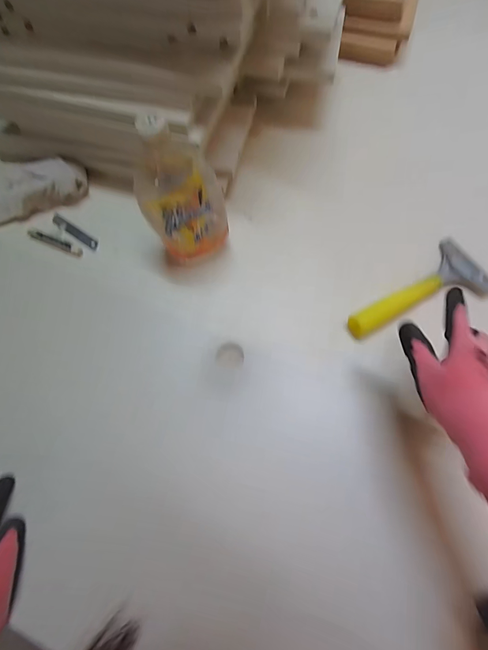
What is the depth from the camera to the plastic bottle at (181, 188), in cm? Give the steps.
Opposite edges: (138, 114), (209, 255)
Real size across the line of sight ≈ 19.5 cm
Apparent size = √((209 - 138)² + (255 - 114)²) = 158 px
Focal length ≈ 330 px
Depth = focal length · real size / apparent size = 330 · 19.5 / 158 = 40.7 cm
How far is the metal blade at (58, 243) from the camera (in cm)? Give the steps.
Opposite edges: (28, 231), (83, 254)
Real size across the line of sight ≈ 8.8 cm
Apparent size = √((83 - 28)² + (254 - 231)²) = 60 px
Depth = focal length · real size / apparent size = 330 · 8.8 / 60 = 48.4 cm
